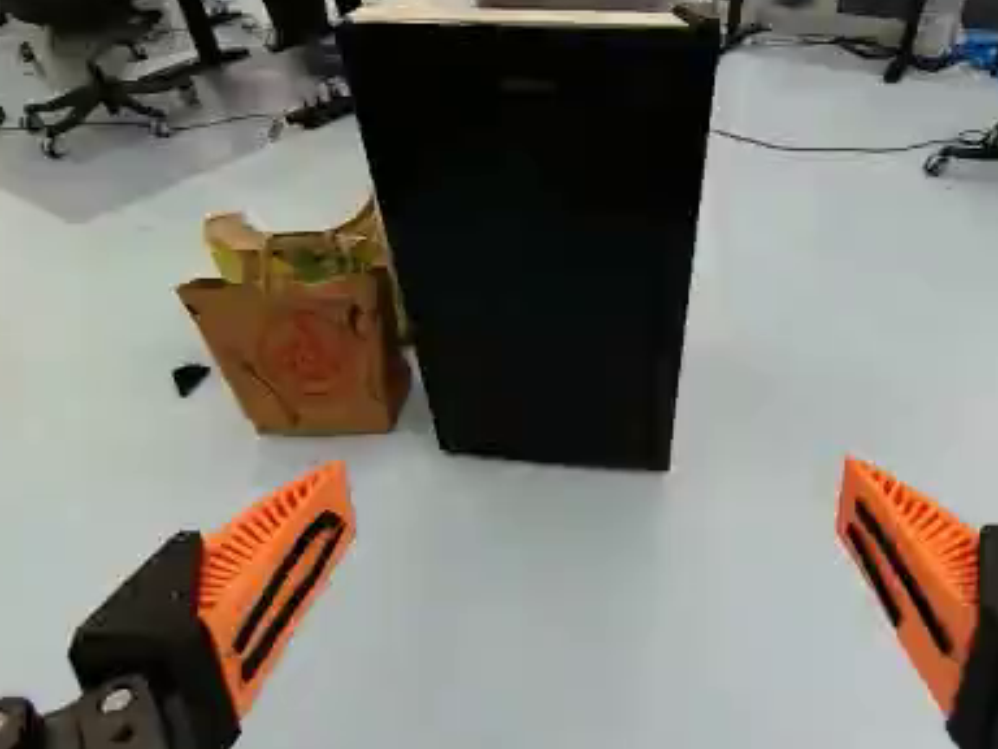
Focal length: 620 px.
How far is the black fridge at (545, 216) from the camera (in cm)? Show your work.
Physical size ≈ 43.7 cm
Edge pixels: (378, 198), (696, 233)
Size in pixels = √((696 - 378)² + (233 - 198)²) = 320 px
Depth = focal length · physical size / size in pixels = 620 · 43.7 / 320 = 84.7 cm
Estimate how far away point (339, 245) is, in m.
1.303
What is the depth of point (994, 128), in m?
2.184
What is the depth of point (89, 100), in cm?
236.5
